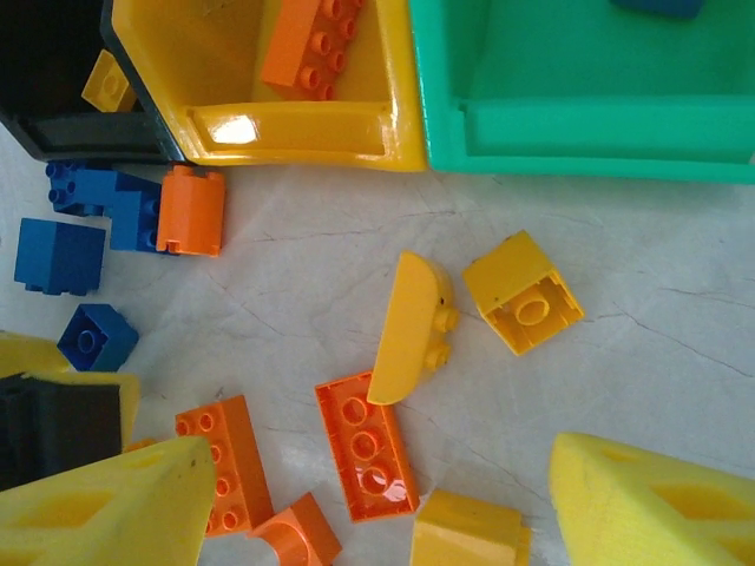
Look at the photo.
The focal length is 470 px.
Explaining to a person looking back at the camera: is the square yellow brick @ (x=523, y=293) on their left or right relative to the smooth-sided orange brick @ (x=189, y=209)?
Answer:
left
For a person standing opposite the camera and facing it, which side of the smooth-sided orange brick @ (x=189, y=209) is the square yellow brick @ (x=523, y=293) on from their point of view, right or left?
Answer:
left
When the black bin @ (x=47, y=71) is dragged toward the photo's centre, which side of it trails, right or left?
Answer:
left
